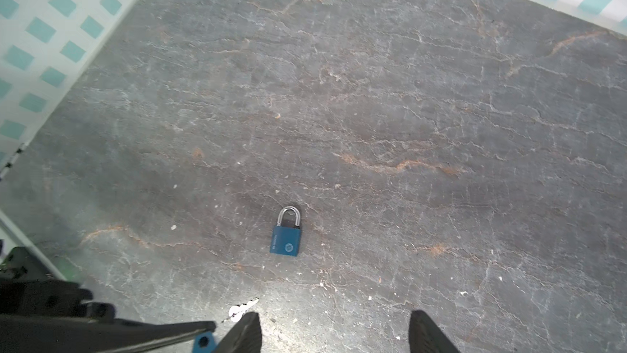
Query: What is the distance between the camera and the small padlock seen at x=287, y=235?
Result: approximately 32.5 centimeters
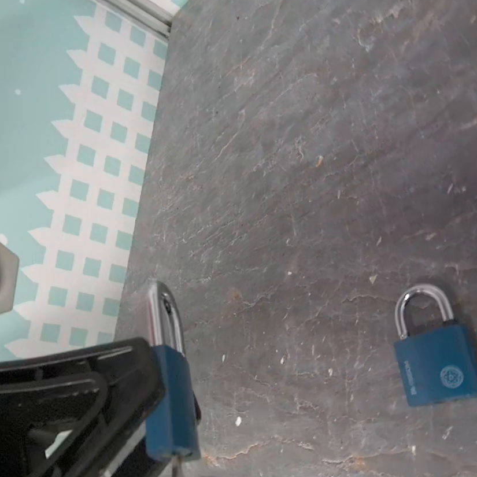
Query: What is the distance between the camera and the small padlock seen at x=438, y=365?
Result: approximately 20.6 centimeters
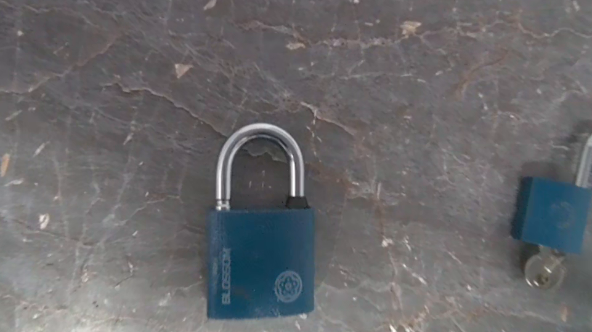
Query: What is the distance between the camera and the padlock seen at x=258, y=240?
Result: approximately 13.9 centimeters
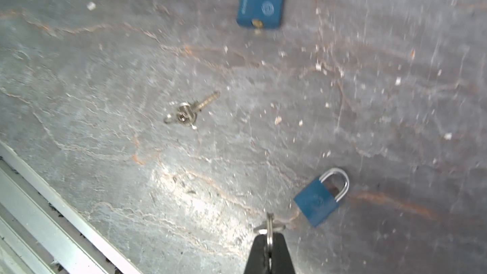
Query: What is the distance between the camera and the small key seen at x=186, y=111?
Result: approximately 20.2 centimeters
